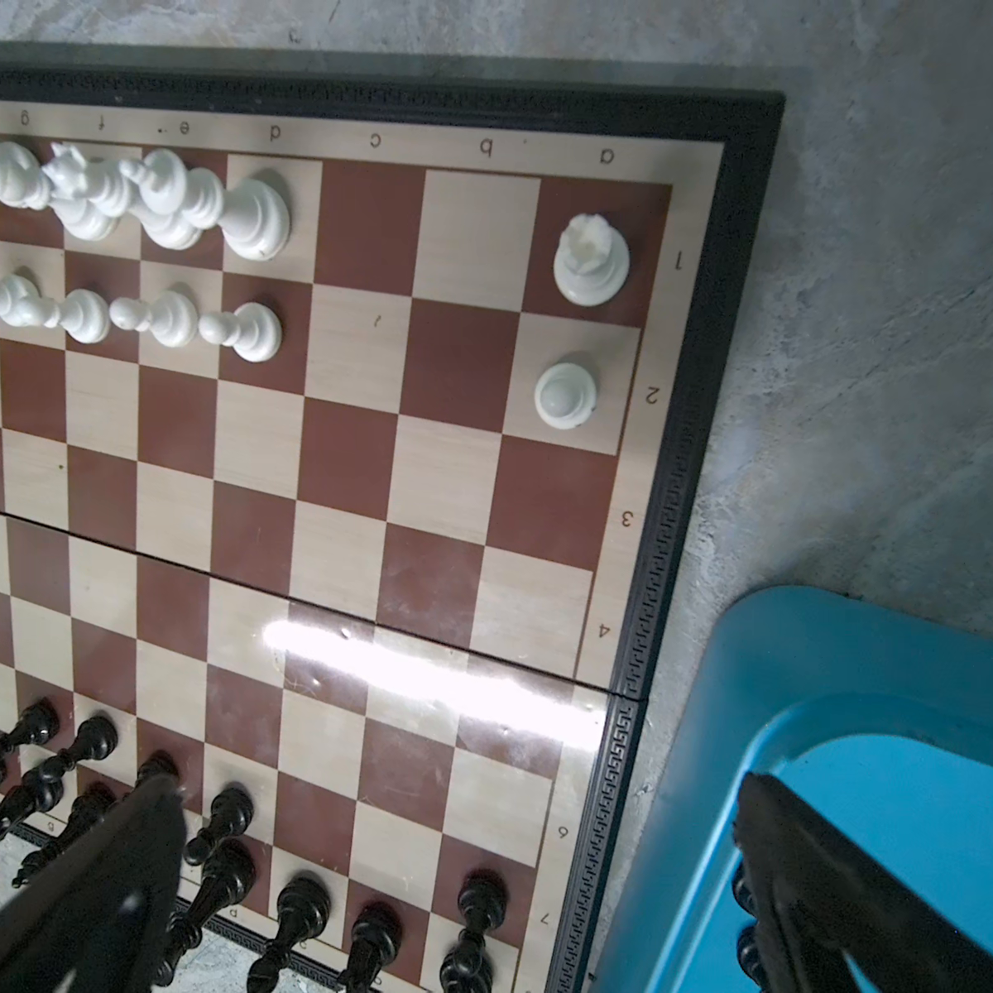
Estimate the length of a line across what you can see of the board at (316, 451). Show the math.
Actual size ≈ 23.7 cm
Edge pixels: (299, 871), (331, 100)
Size in the image = √((331 - 299)² + (871 - 100)²) = 772 px
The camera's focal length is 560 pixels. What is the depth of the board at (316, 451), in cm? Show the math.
Depth = focal length · actual size / size in the image = 560 · 23.7 / 772 = 17.2 cm
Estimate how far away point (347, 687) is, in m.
0.18
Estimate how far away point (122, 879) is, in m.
0.08
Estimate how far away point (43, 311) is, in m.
0.17
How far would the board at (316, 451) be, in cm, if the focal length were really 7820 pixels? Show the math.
Depth = focal length · actual size / size in the image = 7820 · 23.7 / 772 = 240.1 cm
